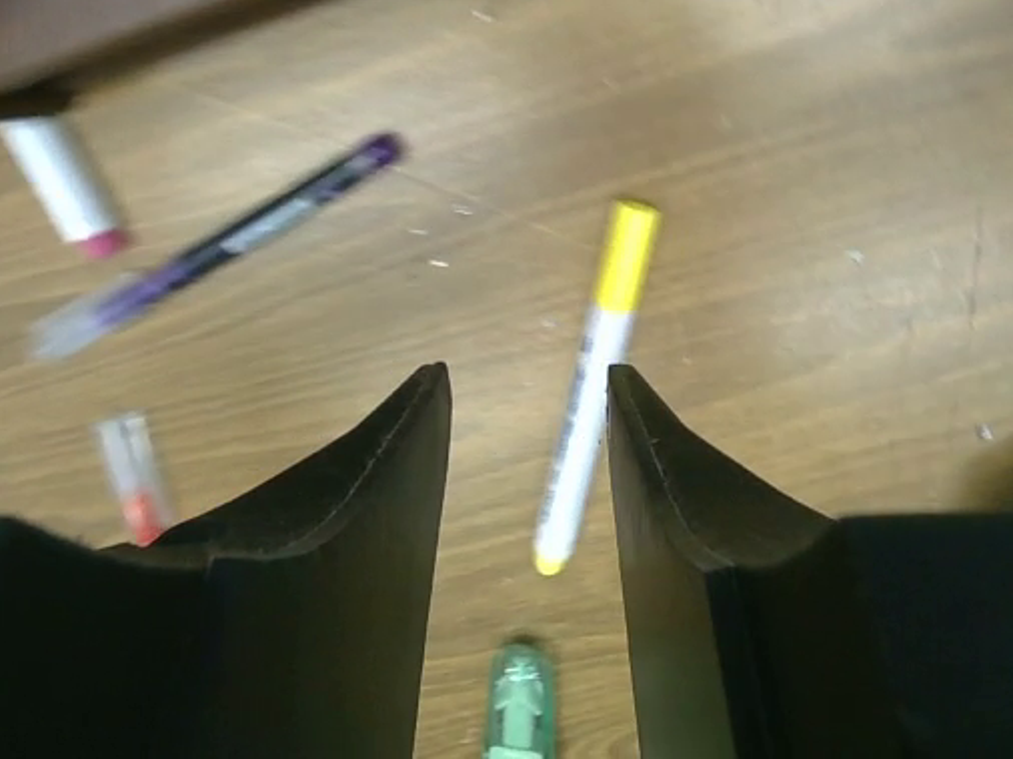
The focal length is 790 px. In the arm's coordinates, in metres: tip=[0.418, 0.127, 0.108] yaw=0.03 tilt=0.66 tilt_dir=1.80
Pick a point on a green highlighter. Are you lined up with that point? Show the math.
Green highlighter: at (523, 683)
Where the gripper would land if lowered straight down: (582, 281)
Gap right in the image ≈ -0.020 m
Gap up in the image ≈ -0.139 m
Image right, in the arm's axes = (cos(yaw), sin(yaw)) = (cos(0.03), sin(0.03)) = (1.000, 0.030)
Image up, in the arm's axes = (-sin(yaw), cos(yaw)) = (-0.030, 1.000)
Move = gap right × image right + gap up × image up = -0.020 × (1.000, 0.030) + (-0.139) × (-0.030, 1.000) = (-0.016, -0.140) m
New position = tip + move = (0.418, 0.127) + (-0.016, -0.140) = (0.402, -0.013) m
Length of the move = √((-0.016)² + (-0.140)²) = 0.141 m
Lined up (within 0.02 m)? 0.141 ≥ 0.02, so no
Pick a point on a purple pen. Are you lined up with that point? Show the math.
Purple pen: at (93, 317)
Where the gripper would land if lowered straight down: (582, 281)
Gap right in the image ≈ -0.162 m
Gap up in the image ≈ -0.015 m
Image right, in the arm's axes = (cos(yaw), sin(yaw)) = (cos(0.03), sin(0.03)) = (1.000, 0.030)
Image up, in the arm's axes = (-sin(yaw), cos(yaw)) = (-0.030, 1.000)
Move = gap right × image right + gap up × image up = -0.162 × (1.000, 0.030) + (-0.015) × (-0.030, 1.000) = (-0.162, -0.020) m
New position = tip + move = (0.418, 0.127) + (-0.162, -0.020) = (0.256, 0.107) m
Length of the move = √((-0.162)² + (-0.020)²) = 0.163 m
Lined up (within 0.02 m)? 0.163 ≥ 0.02, so no
